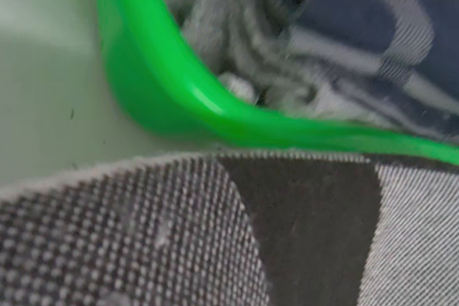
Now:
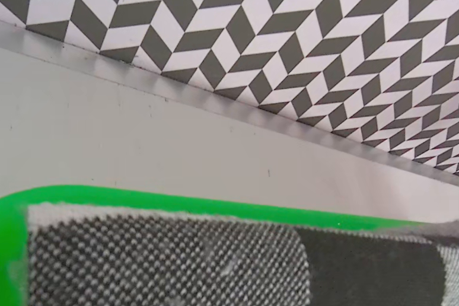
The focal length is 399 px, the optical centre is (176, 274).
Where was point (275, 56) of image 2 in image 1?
out of view
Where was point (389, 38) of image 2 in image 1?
out of view
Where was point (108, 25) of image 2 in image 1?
out of view
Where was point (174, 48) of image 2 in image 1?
out of view
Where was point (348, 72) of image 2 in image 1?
out of view
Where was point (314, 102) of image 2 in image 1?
out of view
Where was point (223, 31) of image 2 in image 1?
out of view
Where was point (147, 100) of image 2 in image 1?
out of view
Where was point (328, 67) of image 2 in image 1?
out of view
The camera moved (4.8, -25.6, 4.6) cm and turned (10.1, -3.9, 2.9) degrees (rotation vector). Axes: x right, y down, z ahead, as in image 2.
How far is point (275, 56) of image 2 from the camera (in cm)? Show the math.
Same point in image 1: out of view, so can't triangulate
Estimated depth ≈ 33.5 cm
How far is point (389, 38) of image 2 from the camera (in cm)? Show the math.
Same point in image 1: out of view, so can't triangulate
Estimated depth ≈ 32.8 cm
